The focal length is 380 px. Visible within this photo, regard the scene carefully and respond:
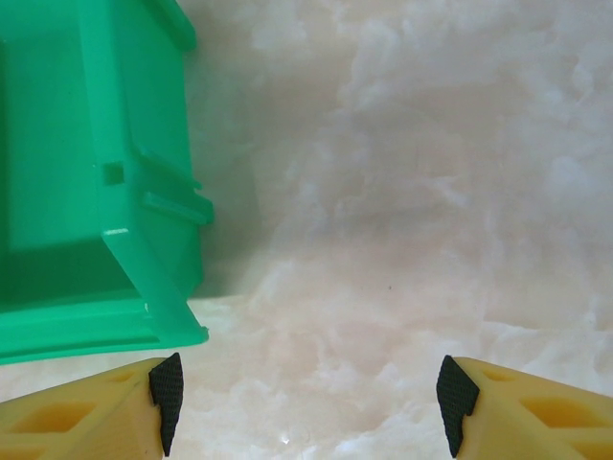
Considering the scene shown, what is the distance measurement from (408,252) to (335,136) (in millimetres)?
64

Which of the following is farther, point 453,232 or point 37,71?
point 37,71

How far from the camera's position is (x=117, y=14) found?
0.381 ft

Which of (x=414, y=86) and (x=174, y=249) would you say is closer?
(x=174, y=249)

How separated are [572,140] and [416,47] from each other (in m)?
0.082

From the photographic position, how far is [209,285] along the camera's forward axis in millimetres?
179

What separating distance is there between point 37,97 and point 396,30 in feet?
0.618

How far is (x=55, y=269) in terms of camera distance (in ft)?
0.612

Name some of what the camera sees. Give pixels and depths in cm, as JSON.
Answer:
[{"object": "green bin", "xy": [145, 220], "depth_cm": 11.4}]

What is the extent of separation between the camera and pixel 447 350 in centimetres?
16.3

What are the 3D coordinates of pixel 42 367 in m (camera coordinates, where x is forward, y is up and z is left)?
(0.186, -0.067, 0.132)

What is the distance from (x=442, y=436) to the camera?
159mm

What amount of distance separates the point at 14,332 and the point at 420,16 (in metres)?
0.223

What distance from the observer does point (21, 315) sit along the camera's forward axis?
0.141m

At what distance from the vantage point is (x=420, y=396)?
162 millimetres

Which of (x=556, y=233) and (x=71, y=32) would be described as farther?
(x=71, y=32)

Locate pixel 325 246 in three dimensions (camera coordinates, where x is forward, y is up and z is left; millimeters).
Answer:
(174, -6, -9)

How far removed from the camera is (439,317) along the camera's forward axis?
16.5cm
